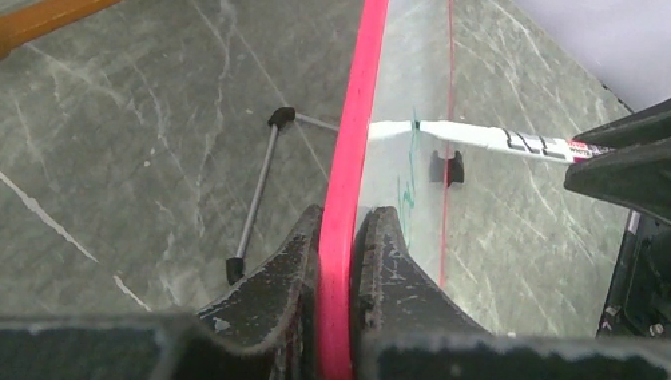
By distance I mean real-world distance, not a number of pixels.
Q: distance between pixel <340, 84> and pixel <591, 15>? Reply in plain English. 441mm or so.
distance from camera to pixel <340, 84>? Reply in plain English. It's about 502mm away.
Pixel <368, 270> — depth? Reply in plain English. Depth: 99mm.
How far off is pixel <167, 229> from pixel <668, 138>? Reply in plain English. It comes to 288mm.
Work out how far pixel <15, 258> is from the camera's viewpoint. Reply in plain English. Looks like 327mm.
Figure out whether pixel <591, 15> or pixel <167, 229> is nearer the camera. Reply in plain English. Pixel <167, 229> is the nearer one.
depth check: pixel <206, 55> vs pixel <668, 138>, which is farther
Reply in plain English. My answer is pixel <206, 55>.
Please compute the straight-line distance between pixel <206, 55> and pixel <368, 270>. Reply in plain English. Straight line: 385mm.
